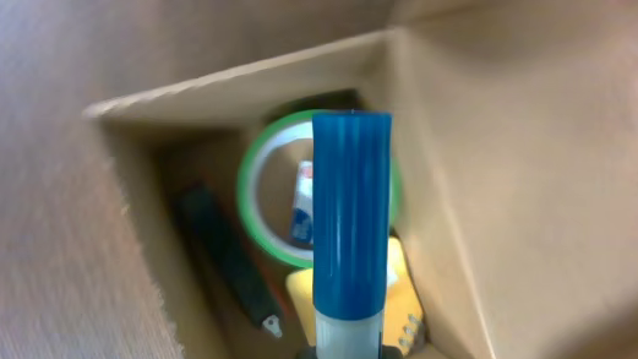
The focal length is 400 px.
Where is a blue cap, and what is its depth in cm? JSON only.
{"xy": [350, 183], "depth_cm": 6.4}
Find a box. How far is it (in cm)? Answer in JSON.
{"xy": [563, 103], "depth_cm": 19.9}
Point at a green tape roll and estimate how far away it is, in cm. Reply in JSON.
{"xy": [290, 129], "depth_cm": 22.2}
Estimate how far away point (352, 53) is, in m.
0.181
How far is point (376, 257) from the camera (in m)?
0.070
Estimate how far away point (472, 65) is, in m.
0.188
